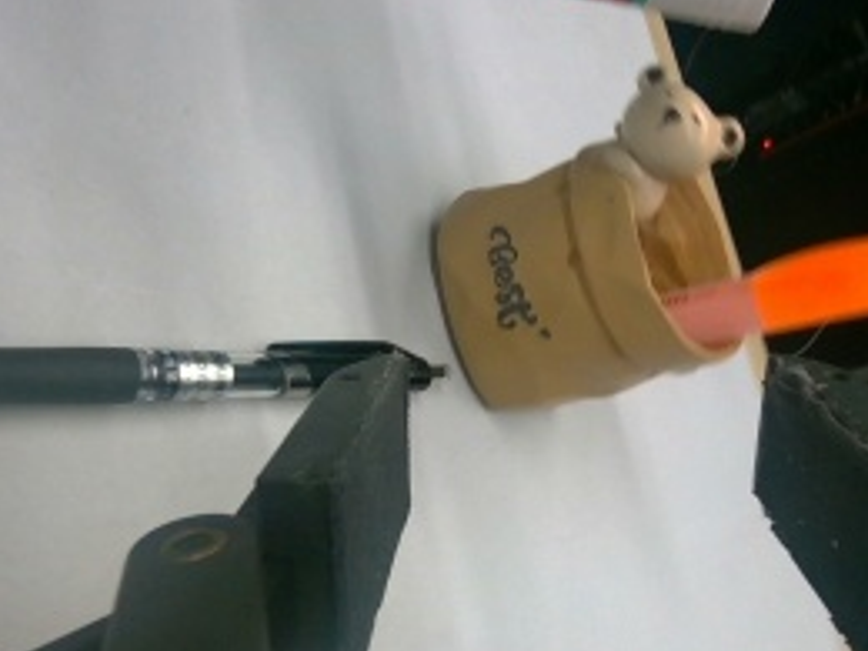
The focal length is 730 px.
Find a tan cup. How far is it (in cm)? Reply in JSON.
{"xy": [552, 272], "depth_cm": 21.2}
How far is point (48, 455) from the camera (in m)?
0.143
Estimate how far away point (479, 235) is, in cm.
23.0
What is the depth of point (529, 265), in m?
0.217
